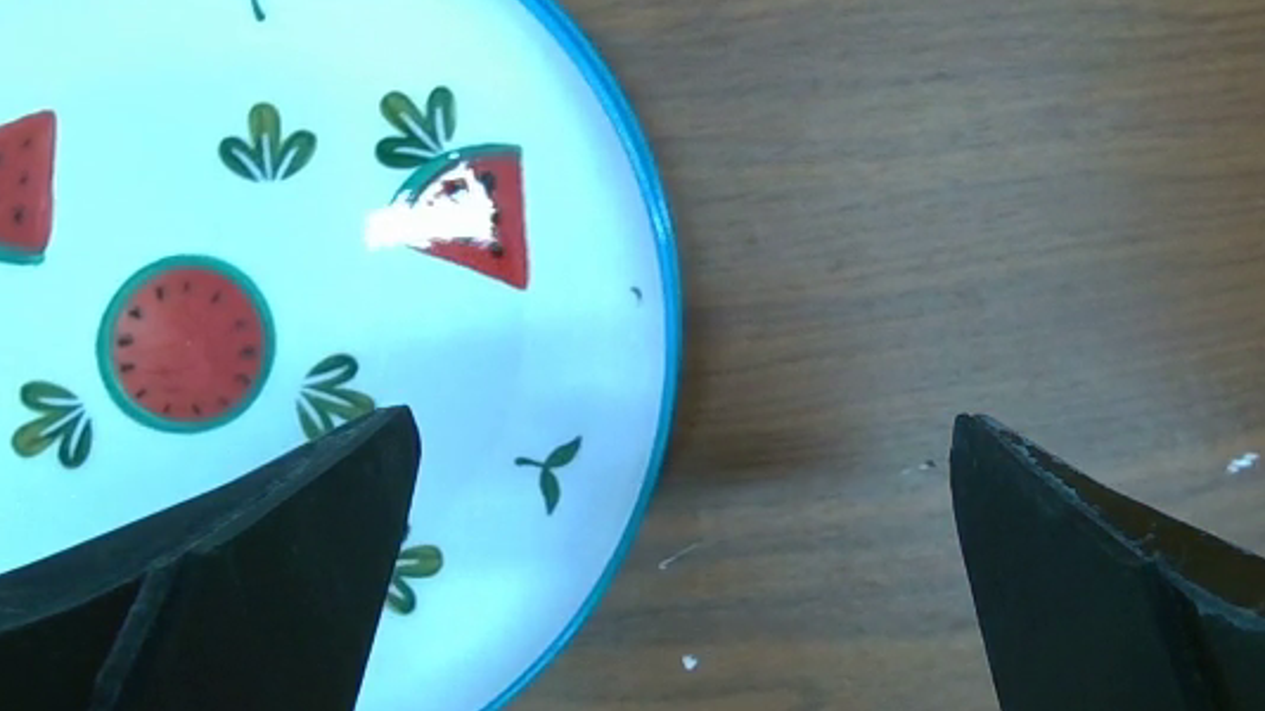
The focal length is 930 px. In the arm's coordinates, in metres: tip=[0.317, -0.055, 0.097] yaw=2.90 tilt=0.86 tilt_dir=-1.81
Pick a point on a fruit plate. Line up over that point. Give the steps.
Fruit plate: pixel (302, 169)
Spot straight below the gripper: (692, 386)
Error right in the picture ≈ -0.090 m
Error up in the picture ≈ 0.051 m
Picture right, in the arm's axes = (cos(yaw), sin(yaw)) = (cos(2.90), sin(2.90)) = (-0.971, 0.239)
Picture up, in the arm's axes = (-sin(yaw), cos(yaw)) = (-0.239, -0.971)
Move = error right × picture right + error up × picture up = -0.090 × (-0.971, 0.239) + 0.051 × (-0.239, -0.971) = (0.075, -0.071) m
Goal = tip + move = (0.317, -0.055) + (0.075, -0.071) = (0.392, -0.126) m
Distance to move = √(0.075² + (-0.071)²) = 0.103 m
Lined up already (within 0.02 m)? 0.103 ≥ 0.02, so no
